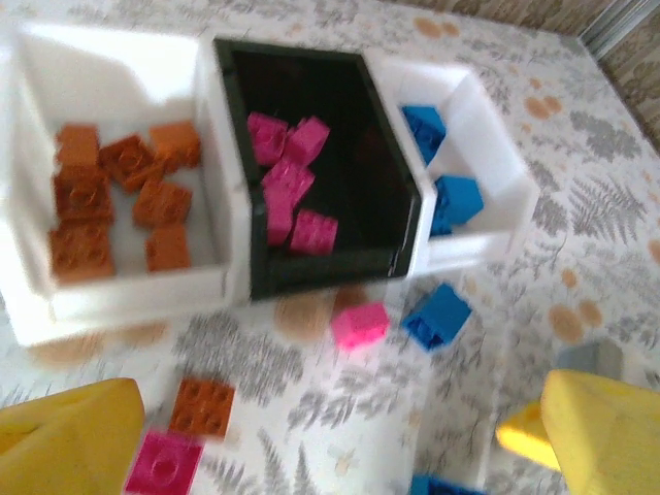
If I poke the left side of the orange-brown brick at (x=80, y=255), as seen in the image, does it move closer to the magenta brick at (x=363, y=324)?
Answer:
yes
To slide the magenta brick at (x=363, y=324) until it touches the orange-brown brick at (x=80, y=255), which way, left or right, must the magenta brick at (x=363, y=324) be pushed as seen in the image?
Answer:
left
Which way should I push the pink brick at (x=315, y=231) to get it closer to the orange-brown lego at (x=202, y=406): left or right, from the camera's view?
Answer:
left
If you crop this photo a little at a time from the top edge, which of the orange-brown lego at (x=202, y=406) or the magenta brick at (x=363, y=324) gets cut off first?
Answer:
the magenta brick
